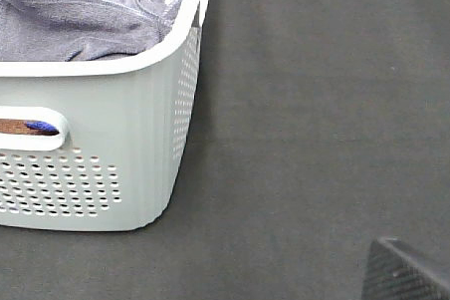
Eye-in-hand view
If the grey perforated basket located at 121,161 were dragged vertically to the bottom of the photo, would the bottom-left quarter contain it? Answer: yes
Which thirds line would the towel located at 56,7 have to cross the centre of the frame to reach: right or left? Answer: right
